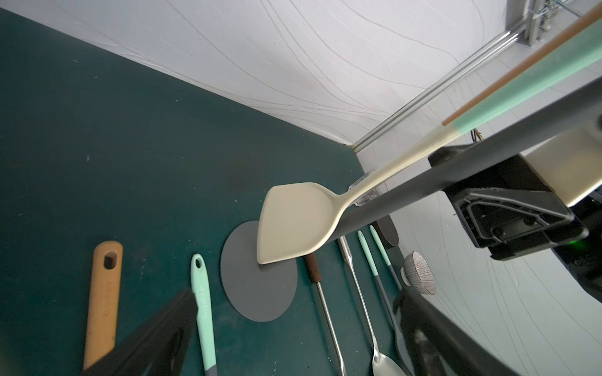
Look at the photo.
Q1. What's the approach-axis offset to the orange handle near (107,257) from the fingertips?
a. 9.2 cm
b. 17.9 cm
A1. a.

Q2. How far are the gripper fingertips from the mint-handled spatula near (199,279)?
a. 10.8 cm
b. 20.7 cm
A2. b.

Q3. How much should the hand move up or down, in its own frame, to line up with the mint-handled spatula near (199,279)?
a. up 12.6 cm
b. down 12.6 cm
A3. b.

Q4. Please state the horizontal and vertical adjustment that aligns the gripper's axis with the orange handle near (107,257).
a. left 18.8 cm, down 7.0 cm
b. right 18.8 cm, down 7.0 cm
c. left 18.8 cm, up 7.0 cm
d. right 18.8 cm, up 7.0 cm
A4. a.

